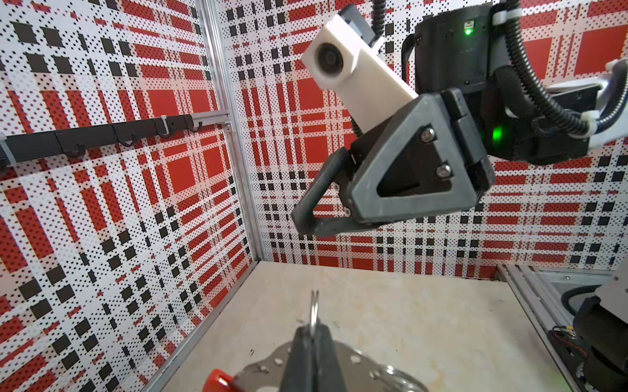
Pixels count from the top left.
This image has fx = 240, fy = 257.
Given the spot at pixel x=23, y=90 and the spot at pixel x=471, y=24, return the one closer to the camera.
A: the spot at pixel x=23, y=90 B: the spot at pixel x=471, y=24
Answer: B: the spot at pixel x=471, y=24
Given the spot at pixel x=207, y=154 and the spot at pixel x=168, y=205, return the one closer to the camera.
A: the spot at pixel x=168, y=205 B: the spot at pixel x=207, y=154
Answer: A: the spot at pixel x=168, y=205
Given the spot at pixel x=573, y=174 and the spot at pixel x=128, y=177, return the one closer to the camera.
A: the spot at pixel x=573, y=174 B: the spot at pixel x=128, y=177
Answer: B: the spot at pixel x=128, y=177
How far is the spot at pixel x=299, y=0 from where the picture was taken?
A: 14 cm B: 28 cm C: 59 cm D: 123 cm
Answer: C: 59 cm
